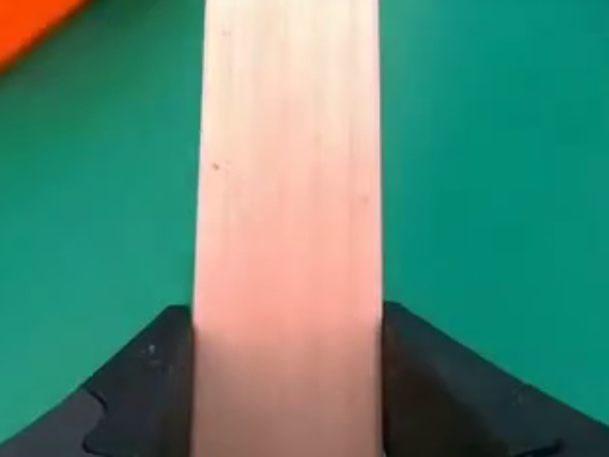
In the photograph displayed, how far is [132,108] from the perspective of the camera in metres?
0.230

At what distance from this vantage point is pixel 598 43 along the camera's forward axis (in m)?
0.284

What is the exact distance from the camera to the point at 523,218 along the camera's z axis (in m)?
0.237

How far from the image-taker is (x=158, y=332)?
0.090 meters

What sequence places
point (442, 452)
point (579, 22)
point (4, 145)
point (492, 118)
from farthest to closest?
point (579, 22), point (492, 118), point (4, 145), point (442, 452)

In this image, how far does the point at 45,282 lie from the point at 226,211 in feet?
0.365

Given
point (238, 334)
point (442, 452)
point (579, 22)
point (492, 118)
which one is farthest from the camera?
point (579, 22)

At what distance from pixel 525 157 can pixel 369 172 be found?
15.5cm

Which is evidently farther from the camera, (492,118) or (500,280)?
(492,118)

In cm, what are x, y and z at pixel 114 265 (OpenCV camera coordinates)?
(-6.3, 1.2, 20.1)

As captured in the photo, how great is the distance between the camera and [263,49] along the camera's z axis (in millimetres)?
116

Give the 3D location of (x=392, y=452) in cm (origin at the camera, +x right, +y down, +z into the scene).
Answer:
(1.3, 3.3, 9.5)

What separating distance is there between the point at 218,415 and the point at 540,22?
24.7cm

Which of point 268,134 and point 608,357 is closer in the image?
point 268,134

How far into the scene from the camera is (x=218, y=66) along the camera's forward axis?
11.5cm

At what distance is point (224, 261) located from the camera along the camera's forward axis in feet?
0.357

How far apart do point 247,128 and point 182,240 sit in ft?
0.341

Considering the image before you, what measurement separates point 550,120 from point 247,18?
17.8 cm

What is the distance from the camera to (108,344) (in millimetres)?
189

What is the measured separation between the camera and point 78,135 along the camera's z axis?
0.220 meters

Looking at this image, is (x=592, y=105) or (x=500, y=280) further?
(x=592, y=105)

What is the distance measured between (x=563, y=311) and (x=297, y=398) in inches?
5.81

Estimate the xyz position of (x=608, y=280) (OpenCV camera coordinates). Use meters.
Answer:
(0.104, 0.018, 0.231)
